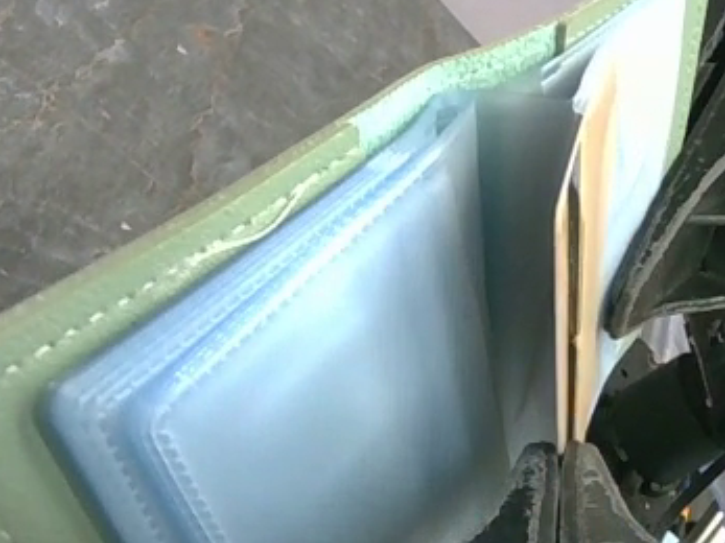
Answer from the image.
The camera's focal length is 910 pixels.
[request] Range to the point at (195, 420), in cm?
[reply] 9.4 cm
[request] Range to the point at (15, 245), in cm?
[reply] 35.3 cm
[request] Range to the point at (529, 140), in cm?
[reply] 12.8 cm
